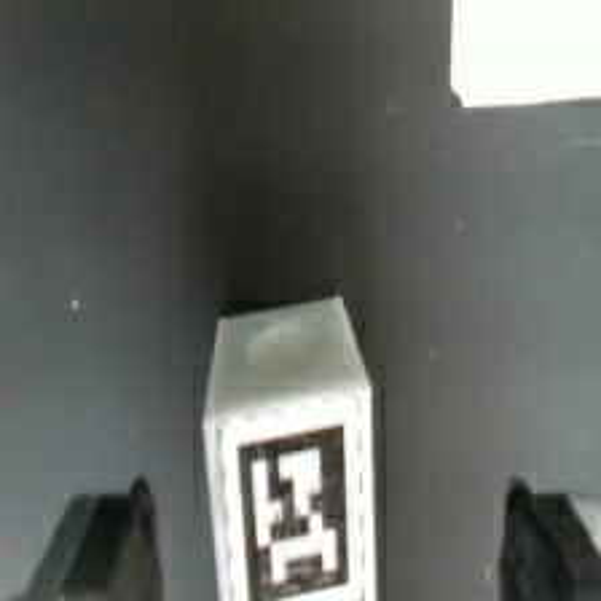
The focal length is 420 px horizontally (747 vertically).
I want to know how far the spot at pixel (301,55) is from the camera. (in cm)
That's 9.5 cm.
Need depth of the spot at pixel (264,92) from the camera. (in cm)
9.6 cm or so.
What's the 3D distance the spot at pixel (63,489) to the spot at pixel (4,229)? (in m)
0.038 m or so.
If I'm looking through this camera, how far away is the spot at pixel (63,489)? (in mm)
Roughly 107 mm from the viewpoint.
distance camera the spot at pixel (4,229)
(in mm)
I'd estimate 96 mm.
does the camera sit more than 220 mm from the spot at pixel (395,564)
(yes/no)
No
